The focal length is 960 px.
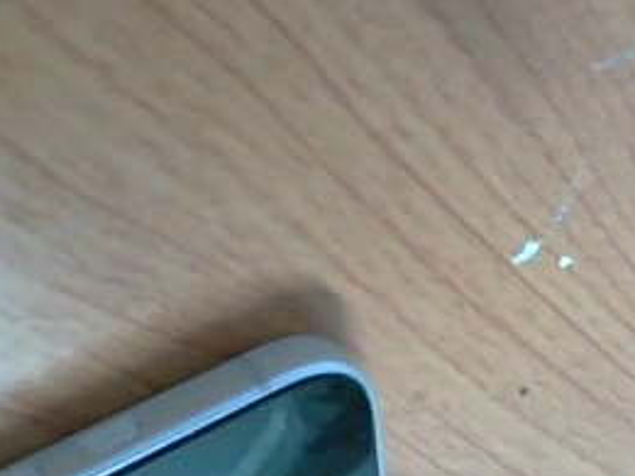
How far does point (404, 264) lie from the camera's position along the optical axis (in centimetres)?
13.4

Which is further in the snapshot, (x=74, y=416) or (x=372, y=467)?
(x=372, y=467)

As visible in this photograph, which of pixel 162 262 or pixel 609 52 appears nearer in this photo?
pixel 162 262

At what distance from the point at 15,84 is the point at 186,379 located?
46 mm

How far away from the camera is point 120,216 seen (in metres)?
0.104

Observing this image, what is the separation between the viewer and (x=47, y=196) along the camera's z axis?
97 millimetres

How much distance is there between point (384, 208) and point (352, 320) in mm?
17

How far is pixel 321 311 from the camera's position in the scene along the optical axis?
12.9 cm

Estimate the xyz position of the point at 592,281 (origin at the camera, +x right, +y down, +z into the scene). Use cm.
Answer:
(4.5, 0.7, 16.2)

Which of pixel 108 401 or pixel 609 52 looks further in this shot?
pixel 609 52

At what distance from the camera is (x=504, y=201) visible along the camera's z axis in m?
0.140

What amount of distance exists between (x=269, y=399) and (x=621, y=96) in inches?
2.76

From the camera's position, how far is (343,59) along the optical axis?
111mm

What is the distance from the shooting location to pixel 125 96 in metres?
0.097

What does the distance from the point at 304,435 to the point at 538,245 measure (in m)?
0.050

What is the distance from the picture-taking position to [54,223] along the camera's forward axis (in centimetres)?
9.9

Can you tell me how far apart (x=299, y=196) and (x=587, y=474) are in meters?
0.105

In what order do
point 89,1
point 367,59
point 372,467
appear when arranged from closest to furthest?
point 89,1, point 367,59, point 372,467

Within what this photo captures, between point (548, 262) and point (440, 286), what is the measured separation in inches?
0.88

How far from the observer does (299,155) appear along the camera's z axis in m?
0.114

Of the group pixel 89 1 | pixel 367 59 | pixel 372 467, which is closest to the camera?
pixel 89 1

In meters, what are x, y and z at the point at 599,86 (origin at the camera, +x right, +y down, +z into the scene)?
(0.041, -0.022, 0.140)

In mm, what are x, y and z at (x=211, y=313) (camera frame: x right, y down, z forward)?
(-13, 9, 118)
